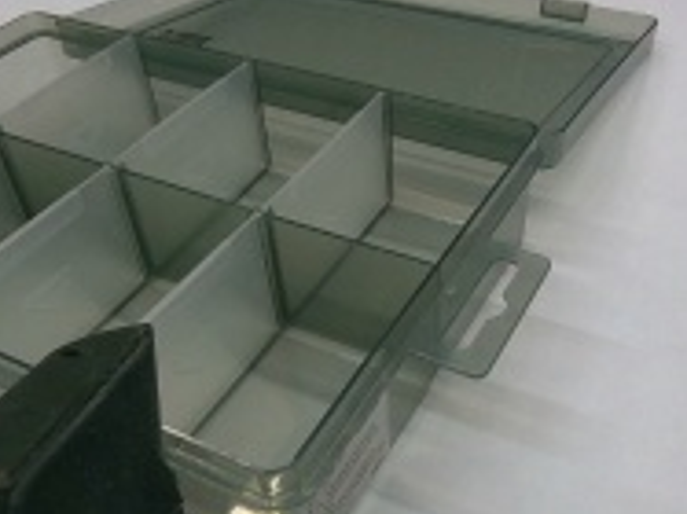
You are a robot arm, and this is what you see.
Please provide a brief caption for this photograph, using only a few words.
Empty plastic compartment box on a white surface
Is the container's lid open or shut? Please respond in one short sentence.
The lid is open.
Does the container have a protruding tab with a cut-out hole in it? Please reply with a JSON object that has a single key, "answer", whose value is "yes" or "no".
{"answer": "yes"}
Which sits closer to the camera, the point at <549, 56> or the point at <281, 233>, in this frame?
The point at <281, 233>.
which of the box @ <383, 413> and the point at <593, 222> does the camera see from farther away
The point at <593, 222>.
